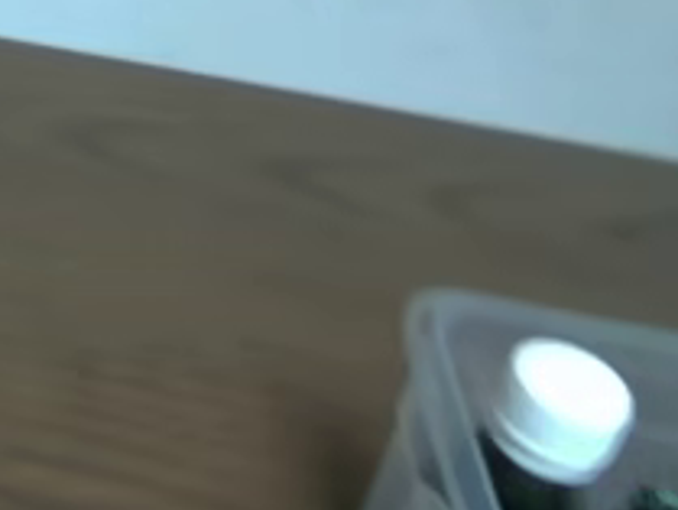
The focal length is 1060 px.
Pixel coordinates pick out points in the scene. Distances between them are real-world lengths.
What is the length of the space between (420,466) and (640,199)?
412mm

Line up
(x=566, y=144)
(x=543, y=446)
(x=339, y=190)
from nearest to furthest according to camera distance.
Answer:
(x=543, y=446) → (x=339, y=190) → (x=566, y=144)

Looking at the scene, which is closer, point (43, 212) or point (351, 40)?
point (43, 212)

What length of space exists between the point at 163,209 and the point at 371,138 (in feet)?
0.577

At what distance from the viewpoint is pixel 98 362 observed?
397 mm

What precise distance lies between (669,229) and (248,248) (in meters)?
0.276

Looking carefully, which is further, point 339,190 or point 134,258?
point 339,190

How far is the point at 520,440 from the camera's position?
276 millimetres

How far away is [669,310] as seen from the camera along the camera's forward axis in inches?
22.76

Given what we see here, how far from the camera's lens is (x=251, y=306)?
46.1 cm

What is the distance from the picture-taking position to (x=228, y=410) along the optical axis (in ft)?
1.317

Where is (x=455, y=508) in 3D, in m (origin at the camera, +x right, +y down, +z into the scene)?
(0.025, 0.058, 0.261)

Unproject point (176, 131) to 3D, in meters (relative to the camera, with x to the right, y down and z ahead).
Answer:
(-0.088, -0.067, 0.567)

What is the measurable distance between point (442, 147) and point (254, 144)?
0.126 m

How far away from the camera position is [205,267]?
0.472m

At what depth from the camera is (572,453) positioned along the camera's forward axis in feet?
0.902

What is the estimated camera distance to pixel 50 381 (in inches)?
14.94
